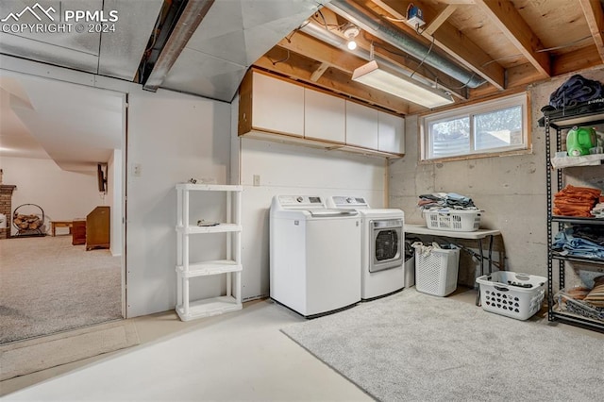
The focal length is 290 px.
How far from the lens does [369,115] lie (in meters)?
3.75

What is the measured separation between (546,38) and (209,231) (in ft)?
11.6

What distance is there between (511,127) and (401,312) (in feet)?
8.13

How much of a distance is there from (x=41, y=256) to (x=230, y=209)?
4.88 m

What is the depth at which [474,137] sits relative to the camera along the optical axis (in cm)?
363

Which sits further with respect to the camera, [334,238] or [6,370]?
[334,238]

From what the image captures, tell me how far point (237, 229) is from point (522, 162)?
3141mm

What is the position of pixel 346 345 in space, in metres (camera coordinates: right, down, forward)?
(0.32, 1.04, 2.07)

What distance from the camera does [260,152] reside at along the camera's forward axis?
10.2ft

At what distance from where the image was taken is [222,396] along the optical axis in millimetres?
1545

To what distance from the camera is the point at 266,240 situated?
10.5 ft

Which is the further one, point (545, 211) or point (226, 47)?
point (545, 211)

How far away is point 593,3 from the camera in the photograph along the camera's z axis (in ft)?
6.24

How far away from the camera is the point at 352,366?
181cm

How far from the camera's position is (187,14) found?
1.63 metres

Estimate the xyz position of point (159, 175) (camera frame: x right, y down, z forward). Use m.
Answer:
(-1.35, -0.24, 2.72)

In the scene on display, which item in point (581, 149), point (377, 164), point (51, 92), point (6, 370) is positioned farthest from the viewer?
point (377, 164)

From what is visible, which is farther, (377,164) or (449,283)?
(377,164)

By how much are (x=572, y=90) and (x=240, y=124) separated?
2.91m

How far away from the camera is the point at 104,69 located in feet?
7.63

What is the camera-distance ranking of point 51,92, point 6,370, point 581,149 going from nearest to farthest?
point 6,370 < point 581,149 < point 51,92

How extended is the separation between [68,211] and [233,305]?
31.4 feet

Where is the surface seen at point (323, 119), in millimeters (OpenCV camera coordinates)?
(237, -912, 3234)
